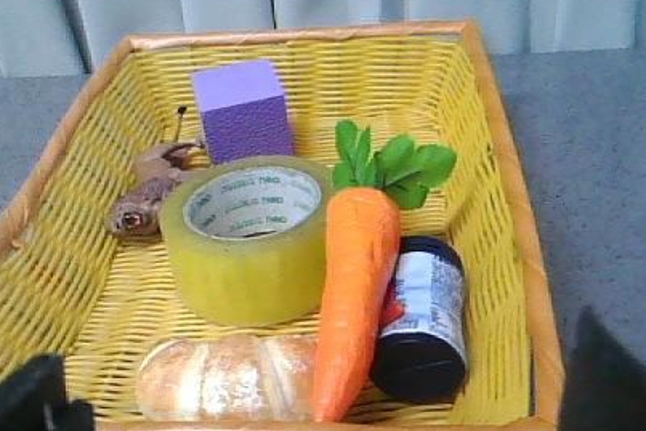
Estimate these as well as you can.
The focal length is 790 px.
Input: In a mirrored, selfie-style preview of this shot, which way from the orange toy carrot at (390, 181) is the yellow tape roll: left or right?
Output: Right.
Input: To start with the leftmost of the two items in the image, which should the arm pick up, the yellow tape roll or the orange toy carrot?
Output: The yellow tape roll.
